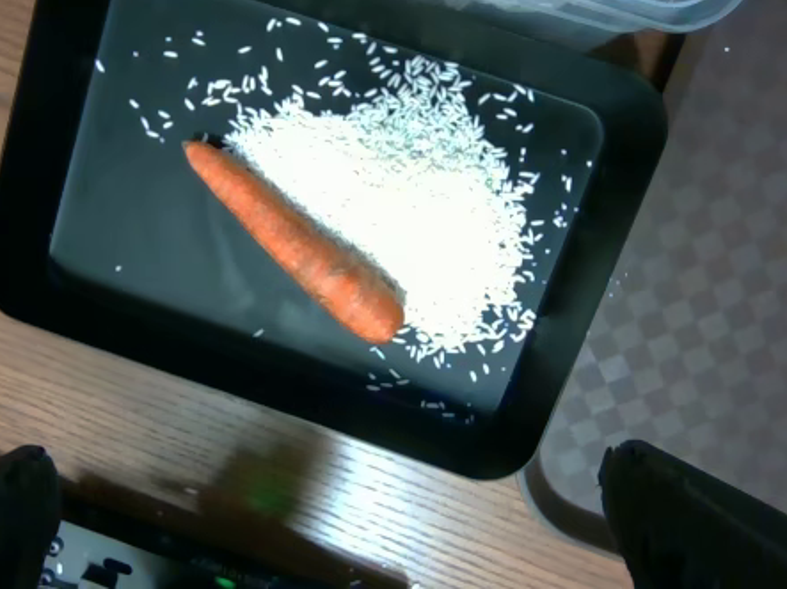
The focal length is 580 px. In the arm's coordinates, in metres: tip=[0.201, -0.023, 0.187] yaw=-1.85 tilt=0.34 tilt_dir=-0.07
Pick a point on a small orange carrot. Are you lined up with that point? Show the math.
Small orange carrot: at (343, 284)
Where the gripper would land: (351, 297)
Error right in the image ~ -0.004 m
Error up in the image ~ 0.005 m
Image right, in the arm's axes = (cos(yaw), sin(yaw)) = (cos(-1.85), sin(-1.85)) = (-0.276, -0.961)
Image up, in the arm's axes = (-sin(yaw), cos(yaw)) = (0.961, -0.276)
Move = error right * image right + error up * image up = -0.004 * (-0.276, -0.961) + 0.005 * (0.961, -0.276) = (0.006, 0.002) m
New position = tip + move = (0.201, -0.023) + (0.006, 0.002) = (0.207, -0.021) m
Distance to move = sqrt(0.006**2 + 0.002**2) = 0.006 m
Lined up (within 0.02 m)? 0.006 < 0.02, so yes
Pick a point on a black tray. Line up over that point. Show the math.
Black tray: at (102, 208)
Where the gripper would land: (351, 297)
Error right in the image ~ -0.130 m
Error up in the image ~ 0.040 m
Image right, in the arm's axes = (cos(yaw), sin(yaw)) = (cos(-1.85), sin(-1.85)) = (-0.276, -0.961)
Image up, in the arm's axes = (-sin(yaw), cos(yaw)) = (0.961, -0.276)
Move = error right * image right + error up * image up = -0.130 * (-0.276, -0.961) + 0.040 * (0.961, -0.276) = (0.074, 0.114) m
New position = tip + move = (0.201, -0.023) + (0.074, 0.114) = (0.275, 0.091) m
Distance to move = sqrt(0.074**2 + 0.114**2) = 0.136 m
Lined up before the move (within 0.02 m)? 0.136 >= 0.02, so no
